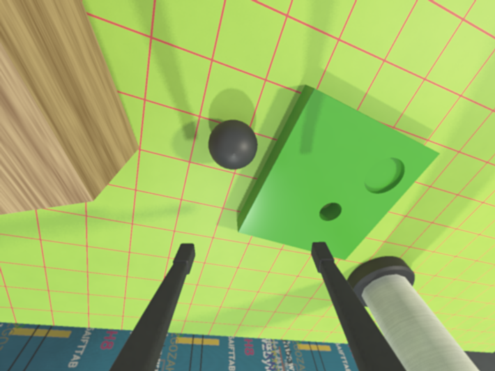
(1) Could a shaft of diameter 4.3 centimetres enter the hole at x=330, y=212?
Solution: No
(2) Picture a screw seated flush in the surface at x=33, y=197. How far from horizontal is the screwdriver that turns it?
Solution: 90 deg
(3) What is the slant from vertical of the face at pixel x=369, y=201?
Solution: 90 deg
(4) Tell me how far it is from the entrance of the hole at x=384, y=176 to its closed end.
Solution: 0.5 centimetres
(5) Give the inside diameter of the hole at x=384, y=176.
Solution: 3.9 centimetres
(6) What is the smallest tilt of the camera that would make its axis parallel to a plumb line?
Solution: 31 deg
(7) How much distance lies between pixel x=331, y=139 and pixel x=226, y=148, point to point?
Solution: 8.8 centimetres
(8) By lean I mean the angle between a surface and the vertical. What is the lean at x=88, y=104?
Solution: 0 deg
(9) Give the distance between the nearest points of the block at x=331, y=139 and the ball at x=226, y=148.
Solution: 1.9 centimetres
